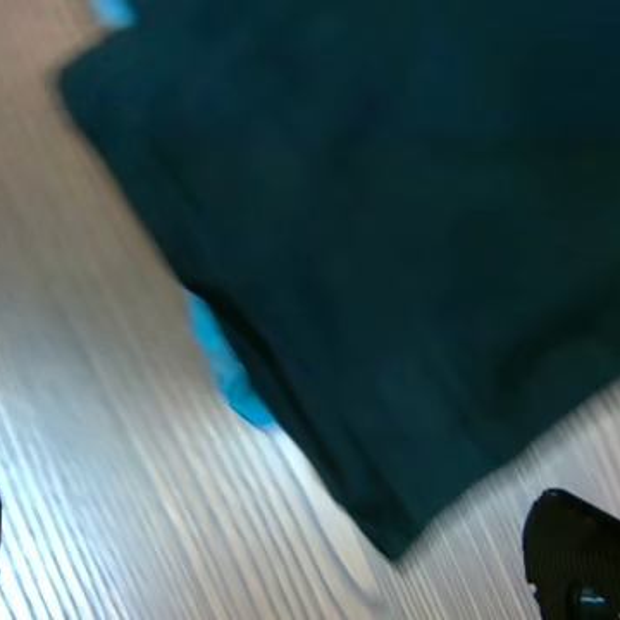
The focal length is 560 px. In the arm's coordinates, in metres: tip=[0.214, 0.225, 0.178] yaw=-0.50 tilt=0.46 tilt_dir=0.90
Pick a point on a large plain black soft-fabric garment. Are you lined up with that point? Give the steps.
Large plain black soft-fabric garment: at (450, 186)
Spot straight below the gripper: (234, 377)
Gap right in the image ≈ 0.106 m
Gap up in the image ≈ 0.096 m
Image right, in the arm's axes = (cos(yaw), sin(yaw)) = (cos(-0.50), sin(-0.50)) = (0.878, -0.479)
Image up, in the arm's axes = (-sin(yaw), cos(yaw)) = (0.479, 0.878)
Move = gap right × image right + gap up × image up = 0.106 × (0.878, -0.479) + 0.096 × (0.479, 0.878) = (0.139, 0.034) m
Target = tip + move = (0.214, 0.225) + (0.139, 0.034) = (0.353, 0.259) m
Length of the move = √(0.139² + 0.034²) = 0.143 m
Lined up (within 0.02 m)? 0.143 ≥ 0.02, so no
